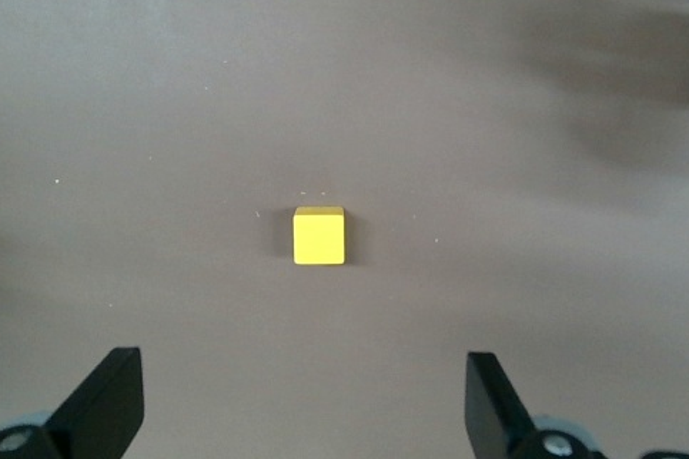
Still short of the yellow block at [317, 237] after the jaws advance 0.2 meters straight ahead? True or false?
true

